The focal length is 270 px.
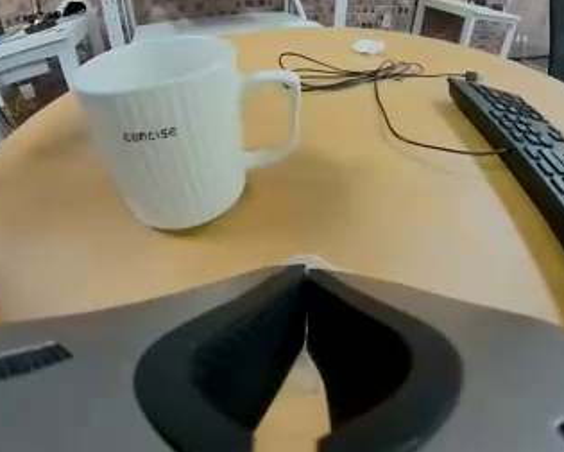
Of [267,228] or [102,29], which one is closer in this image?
[267,228]

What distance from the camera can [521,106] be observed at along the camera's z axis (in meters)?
0.23

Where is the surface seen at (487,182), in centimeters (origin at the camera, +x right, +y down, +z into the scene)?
(17.0, -2.7, 18.7)

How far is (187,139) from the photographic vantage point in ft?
0.41

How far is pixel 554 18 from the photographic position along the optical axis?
1.429ft

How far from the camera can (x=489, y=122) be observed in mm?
207

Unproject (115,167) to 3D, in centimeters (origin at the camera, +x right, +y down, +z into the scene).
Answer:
(-9.1, -2.7, 13.7)

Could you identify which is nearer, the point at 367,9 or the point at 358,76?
the point at 358,76

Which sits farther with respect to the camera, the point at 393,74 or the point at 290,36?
the point at 290,36

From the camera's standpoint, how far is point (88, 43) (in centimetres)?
111.8

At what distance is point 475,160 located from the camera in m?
0.20

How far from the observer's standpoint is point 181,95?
10.8cm

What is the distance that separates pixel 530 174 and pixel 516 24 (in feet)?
7.90

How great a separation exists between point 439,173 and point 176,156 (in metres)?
0.19

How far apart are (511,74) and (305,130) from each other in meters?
0.46

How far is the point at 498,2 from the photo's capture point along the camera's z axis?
1530 millimetres

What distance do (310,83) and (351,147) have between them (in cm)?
13.9

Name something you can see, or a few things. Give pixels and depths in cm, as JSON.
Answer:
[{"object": "cup", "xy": [181, 130], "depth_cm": 12.0}]
